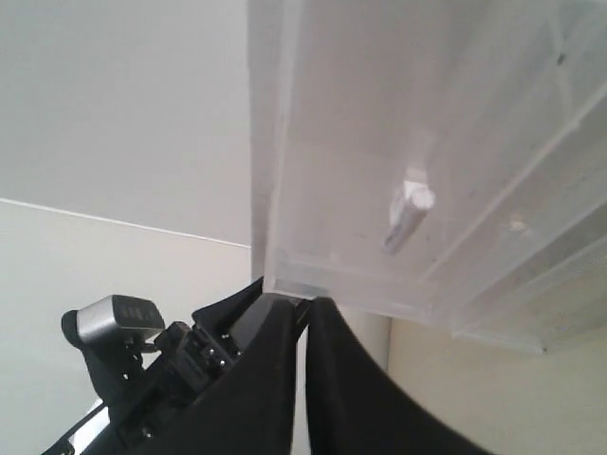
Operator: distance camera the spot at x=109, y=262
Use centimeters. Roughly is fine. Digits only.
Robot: 95
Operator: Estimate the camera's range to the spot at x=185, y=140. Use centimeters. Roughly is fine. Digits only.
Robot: 69
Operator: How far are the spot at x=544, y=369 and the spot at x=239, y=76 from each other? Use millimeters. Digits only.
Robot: 429
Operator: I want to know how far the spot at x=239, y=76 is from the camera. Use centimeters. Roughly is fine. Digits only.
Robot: 55
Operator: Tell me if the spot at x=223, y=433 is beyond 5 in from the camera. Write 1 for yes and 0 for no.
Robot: 0
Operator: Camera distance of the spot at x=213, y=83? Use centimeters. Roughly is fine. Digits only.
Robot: 57
